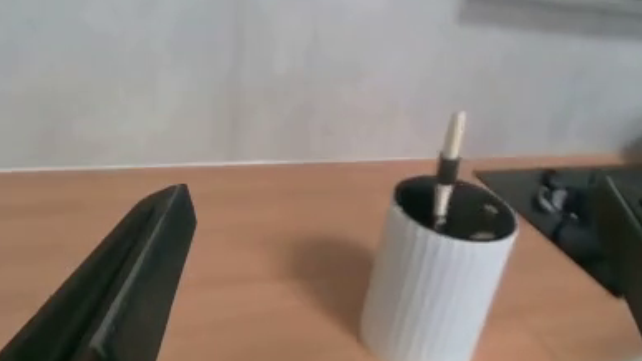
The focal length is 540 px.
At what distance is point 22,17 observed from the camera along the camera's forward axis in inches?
33.19

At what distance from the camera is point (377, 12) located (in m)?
1.01

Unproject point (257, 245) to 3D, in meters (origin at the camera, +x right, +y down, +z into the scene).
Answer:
(-0.094, 0.099, 0.810)

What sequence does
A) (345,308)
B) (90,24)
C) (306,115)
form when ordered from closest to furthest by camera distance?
(345,308) → (90,24) → (306,115)

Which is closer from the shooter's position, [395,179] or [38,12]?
[38,12]

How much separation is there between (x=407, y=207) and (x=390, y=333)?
0.478 ft

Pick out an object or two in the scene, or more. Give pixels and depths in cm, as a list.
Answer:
- holder [438,292]: 55.5 cm

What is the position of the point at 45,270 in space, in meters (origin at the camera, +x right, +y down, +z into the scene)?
(-0.348, 0.115, 0.696)

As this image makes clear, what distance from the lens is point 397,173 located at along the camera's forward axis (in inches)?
44.09

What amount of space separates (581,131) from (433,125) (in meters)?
0.46

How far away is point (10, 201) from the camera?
82.7cm

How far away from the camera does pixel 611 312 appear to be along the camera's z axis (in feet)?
2.58

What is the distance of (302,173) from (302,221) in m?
0.19

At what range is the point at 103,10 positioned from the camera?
2.864 ft

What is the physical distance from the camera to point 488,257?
0.54 metres

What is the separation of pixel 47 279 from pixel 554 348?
66.4 cm

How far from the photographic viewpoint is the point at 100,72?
0.92 meters

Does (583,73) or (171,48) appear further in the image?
(583,73)
